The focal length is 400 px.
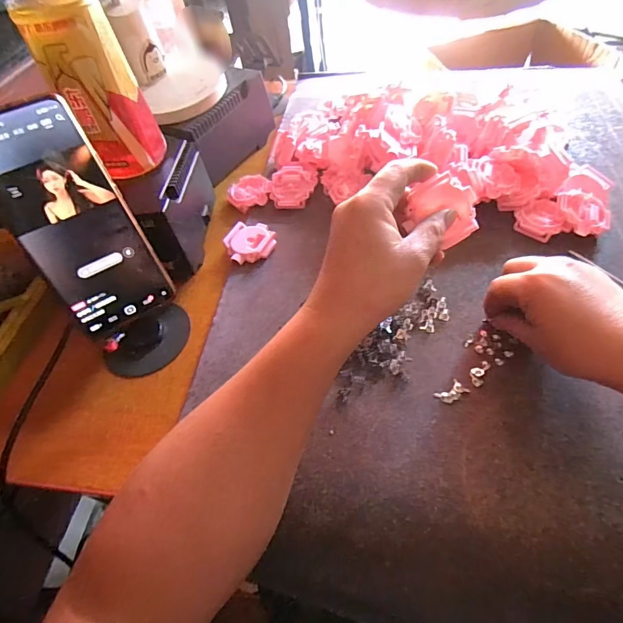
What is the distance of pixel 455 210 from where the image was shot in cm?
28.9

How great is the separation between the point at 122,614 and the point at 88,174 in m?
0.273

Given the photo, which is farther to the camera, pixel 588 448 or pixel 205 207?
pixel 205 207

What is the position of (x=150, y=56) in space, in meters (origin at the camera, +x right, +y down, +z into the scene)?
(-0.190, -0.305, 0.476)

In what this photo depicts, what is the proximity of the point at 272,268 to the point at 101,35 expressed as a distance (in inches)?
9.65

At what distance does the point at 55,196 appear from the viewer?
292mm

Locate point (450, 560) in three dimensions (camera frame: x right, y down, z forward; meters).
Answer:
(0.089, 0.158, 0.258)

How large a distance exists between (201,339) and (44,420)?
13.8 centimetres

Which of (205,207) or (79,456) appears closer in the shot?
(79,456)

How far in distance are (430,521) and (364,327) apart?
0.446 feet

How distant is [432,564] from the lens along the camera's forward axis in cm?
26.0

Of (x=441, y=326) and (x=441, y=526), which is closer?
(x=441, y=526)

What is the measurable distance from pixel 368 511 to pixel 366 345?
12.7 cm

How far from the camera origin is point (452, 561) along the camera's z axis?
0.845 ft

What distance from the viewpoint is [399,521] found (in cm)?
26.9

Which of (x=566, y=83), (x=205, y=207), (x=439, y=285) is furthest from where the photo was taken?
(x=566, y=83)

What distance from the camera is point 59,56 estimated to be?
0.318 m

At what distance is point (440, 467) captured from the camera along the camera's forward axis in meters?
0.283

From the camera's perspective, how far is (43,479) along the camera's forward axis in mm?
325

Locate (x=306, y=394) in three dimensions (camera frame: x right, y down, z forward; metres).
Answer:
(-0.002, 0.052, 0.256)

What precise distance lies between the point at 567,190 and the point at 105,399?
495mm

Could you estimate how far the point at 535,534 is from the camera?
0.254 meters

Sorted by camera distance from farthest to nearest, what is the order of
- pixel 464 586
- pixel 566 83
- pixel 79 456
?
pixel 566 83
pixel 79 456
pixel 464 586
